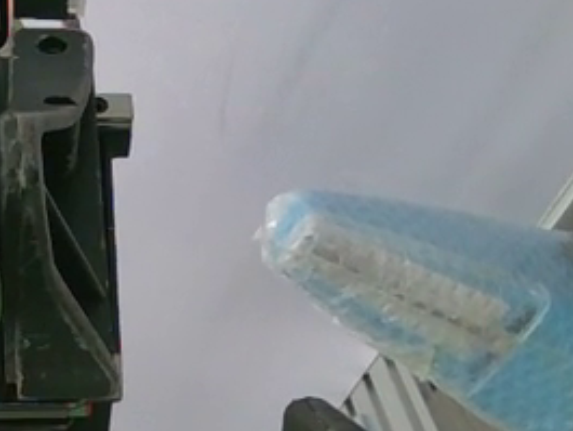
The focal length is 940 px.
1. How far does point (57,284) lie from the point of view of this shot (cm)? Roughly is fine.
16cm
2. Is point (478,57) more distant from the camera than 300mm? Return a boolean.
True
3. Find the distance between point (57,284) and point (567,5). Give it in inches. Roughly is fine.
23in
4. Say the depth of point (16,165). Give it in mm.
138mm
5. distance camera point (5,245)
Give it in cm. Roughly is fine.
14cm
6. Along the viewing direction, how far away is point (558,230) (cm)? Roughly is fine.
61cm
